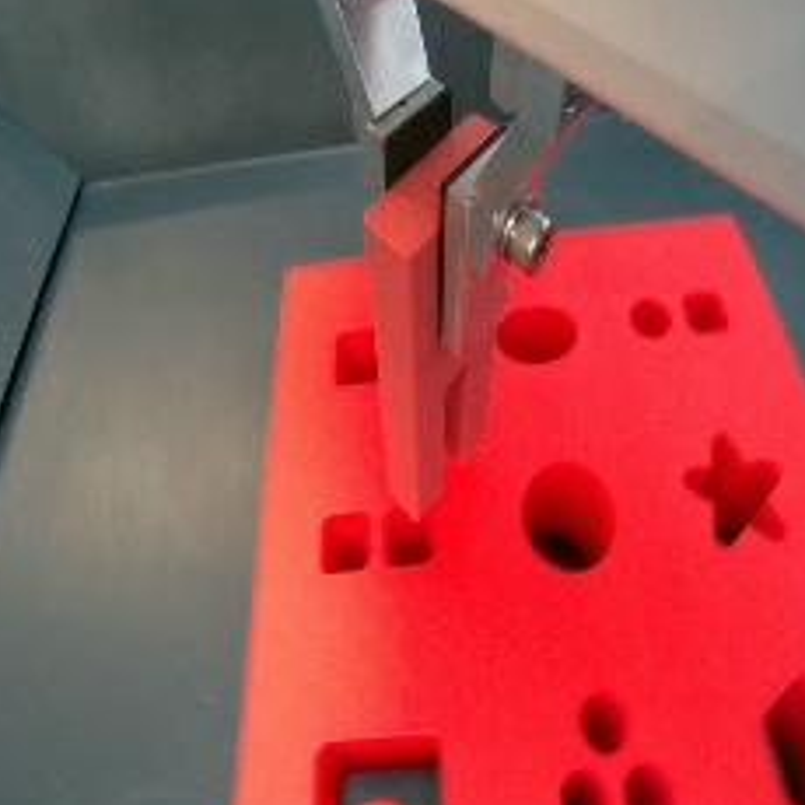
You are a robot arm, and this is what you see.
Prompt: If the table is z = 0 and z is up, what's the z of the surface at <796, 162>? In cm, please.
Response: 20.5 cm.

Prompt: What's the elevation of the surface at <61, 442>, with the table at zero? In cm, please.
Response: 0.0 cm.

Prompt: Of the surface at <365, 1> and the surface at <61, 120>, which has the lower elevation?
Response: The surface at <61, 120>.

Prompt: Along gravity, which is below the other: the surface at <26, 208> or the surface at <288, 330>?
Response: The surface at <26, 208>.

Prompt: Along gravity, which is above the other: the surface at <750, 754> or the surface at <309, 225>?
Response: The surface at <750, 754>.

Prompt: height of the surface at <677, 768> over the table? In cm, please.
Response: 5.1 cm.

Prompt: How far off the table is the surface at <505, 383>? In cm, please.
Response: 5.0 cm.

